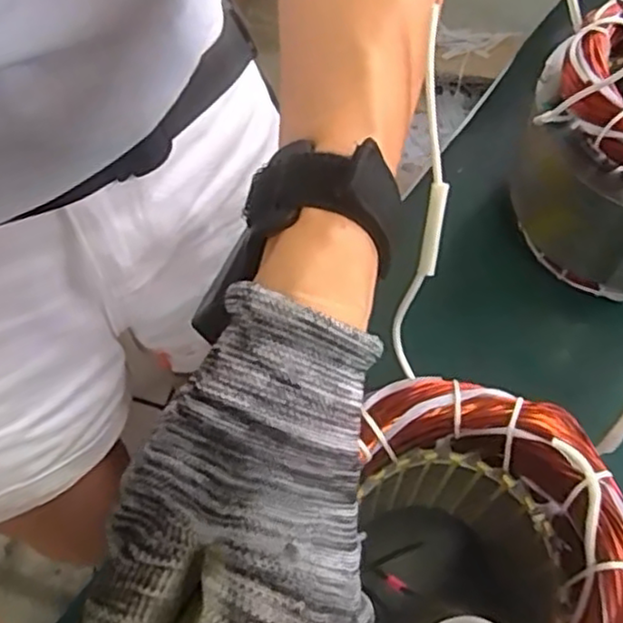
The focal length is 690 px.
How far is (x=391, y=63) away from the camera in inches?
9.36

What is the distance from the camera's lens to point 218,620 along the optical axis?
0.178 meters

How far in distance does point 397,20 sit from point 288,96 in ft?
0.162

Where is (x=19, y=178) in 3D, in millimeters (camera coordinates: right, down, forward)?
(-134, -62, 322)

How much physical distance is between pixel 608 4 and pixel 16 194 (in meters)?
0.331

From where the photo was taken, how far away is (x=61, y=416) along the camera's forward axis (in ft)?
1.640

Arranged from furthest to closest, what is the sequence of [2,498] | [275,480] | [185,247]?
1. [2,498]
2. [185,247]
3. [275,480]

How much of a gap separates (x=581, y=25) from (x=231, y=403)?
0.318 m

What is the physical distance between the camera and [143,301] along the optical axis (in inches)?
18.43

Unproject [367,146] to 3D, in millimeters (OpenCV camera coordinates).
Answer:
(18, -52, 213)

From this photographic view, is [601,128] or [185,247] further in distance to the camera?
[185,247]

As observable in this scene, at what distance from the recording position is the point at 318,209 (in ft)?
0.703

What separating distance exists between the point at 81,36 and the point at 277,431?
20.3cm

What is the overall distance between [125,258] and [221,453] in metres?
0.234

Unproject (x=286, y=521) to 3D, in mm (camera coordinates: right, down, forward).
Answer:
(-6, 53, 185)

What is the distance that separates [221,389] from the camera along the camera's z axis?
0.645ft

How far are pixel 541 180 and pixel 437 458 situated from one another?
0.676ft

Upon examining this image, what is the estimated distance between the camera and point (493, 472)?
0.958 feet

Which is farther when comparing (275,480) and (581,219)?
(581,219)

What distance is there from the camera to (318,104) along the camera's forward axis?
0.232 meters

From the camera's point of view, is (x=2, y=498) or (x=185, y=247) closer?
(x=185, y=247)

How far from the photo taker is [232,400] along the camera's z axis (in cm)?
19.4

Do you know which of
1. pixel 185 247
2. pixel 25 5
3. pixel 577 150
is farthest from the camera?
pixel 185 247
